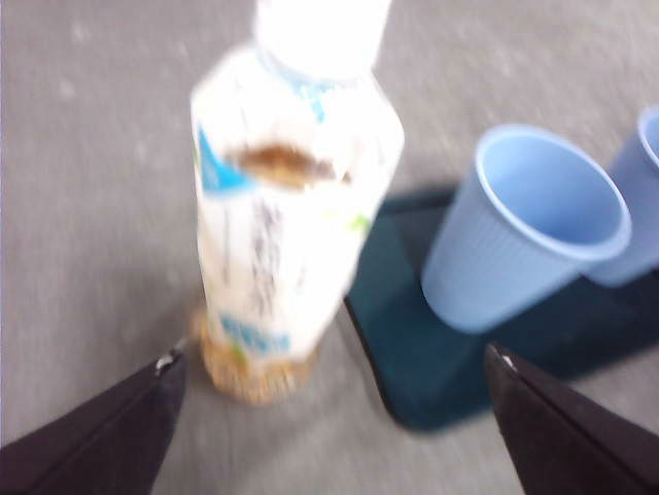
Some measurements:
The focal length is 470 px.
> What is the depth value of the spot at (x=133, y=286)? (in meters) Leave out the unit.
0.284
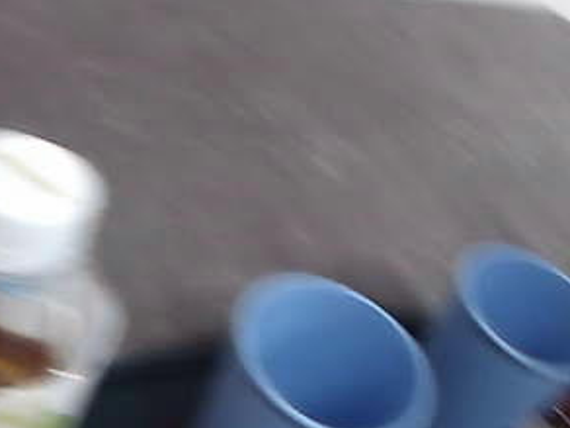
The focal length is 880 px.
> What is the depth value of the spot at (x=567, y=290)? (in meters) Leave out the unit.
0.449
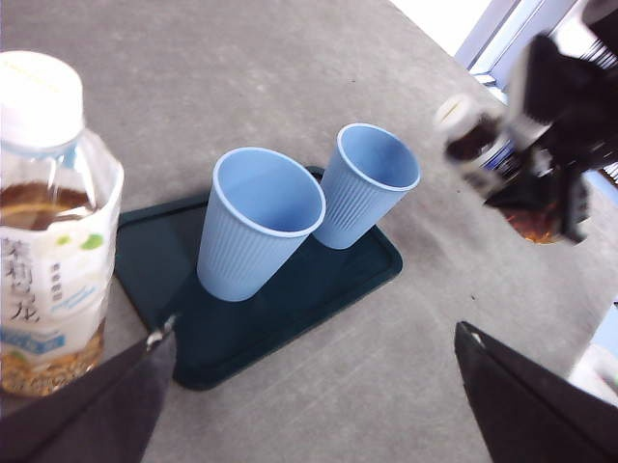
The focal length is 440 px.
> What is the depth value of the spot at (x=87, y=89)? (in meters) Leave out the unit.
0.453
